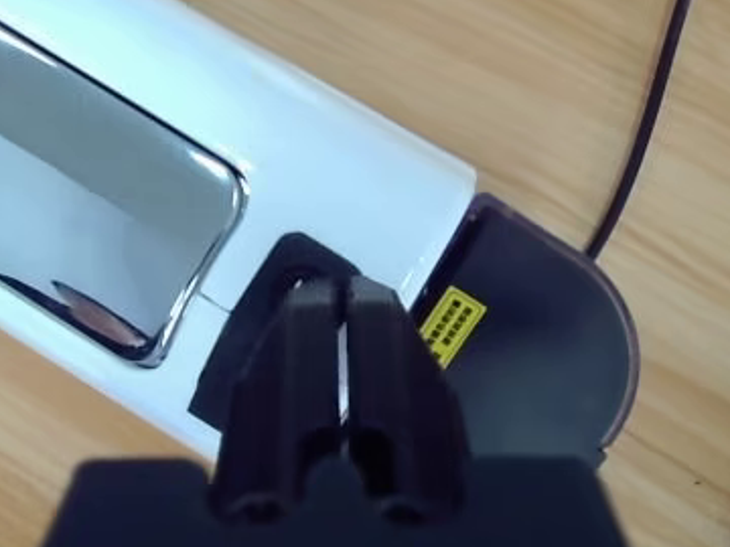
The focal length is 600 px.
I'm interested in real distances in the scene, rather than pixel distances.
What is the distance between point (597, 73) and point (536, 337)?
0.211 metres

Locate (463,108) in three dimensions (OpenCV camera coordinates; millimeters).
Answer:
(53, -90, 339)

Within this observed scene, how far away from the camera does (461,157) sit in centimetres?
34.1

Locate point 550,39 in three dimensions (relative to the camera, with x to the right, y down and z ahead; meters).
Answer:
(0.097, -0.123, 0.332)

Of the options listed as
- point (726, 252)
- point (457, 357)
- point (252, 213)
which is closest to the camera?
point (252, 213)

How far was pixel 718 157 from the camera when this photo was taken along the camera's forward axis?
0.329 metres

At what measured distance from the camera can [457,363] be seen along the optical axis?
0.178m

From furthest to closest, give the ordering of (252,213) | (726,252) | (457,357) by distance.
(726,252) → (457,357) → (252,213)

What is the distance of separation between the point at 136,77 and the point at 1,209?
0.043 metres

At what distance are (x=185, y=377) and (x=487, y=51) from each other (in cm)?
27.0

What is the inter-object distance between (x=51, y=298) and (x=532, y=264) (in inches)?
4.94

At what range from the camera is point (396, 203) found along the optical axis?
0.435 feet

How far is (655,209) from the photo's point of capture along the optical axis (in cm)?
33.3

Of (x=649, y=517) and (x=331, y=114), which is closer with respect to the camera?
(x=331, y=114)

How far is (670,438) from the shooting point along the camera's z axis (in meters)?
0.342

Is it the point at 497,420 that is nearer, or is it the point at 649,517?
the point at 497,420

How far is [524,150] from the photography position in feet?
1.107

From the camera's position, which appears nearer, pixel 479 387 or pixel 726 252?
pixel 479 387

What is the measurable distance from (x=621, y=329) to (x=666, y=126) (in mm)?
201

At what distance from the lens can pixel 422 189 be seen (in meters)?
0.137

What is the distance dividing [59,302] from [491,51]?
273mm

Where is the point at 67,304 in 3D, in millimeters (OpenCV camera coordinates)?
(-68, 7, 134)

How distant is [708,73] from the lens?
0.326 meters
